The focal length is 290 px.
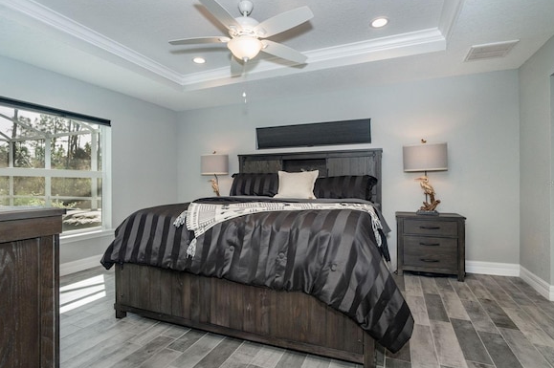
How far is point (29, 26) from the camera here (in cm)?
234

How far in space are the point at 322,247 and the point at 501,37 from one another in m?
2.58

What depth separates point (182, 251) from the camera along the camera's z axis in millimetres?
1913

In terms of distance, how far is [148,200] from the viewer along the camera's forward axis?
451 cm

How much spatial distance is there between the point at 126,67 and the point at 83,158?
4.54 feet

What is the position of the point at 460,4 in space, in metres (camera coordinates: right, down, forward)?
(1.35, -1.32, 2.11)

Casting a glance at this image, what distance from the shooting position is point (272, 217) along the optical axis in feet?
5.91

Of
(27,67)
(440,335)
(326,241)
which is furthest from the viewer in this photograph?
(27,67)

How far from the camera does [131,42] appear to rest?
300 cm

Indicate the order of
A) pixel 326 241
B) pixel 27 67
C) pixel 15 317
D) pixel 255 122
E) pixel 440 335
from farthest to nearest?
1. pixel 255 122
2. pixel 27 67
3. pixel 440 335
4. pixel 326 241
5. pixel 15 317

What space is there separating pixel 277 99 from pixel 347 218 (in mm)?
3095

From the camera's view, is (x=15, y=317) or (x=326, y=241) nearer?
(x=15, y=317)

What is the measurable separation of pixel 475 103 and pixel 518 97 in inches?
16.1

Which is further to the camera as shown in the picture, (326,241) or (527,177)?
(527,177)

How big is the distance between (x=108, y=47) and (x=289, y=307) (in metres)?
3.13

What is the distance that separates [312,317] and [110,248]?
5.18ft

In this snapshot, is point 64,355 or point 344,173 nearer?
point 64,355

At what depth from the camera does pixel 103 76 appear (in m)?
3.40

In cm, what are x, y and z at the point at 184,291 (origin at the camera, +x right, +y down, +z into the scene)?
(-64, 74, 197)

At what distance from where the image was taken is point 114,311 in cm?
233

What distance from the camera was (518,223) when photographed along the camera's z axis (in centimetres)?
324

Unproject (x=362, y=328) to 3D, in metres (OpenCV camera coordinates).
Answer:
(0.44, 0.75, 1.49)

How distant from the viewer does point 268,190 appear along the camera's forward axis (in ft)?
12.3
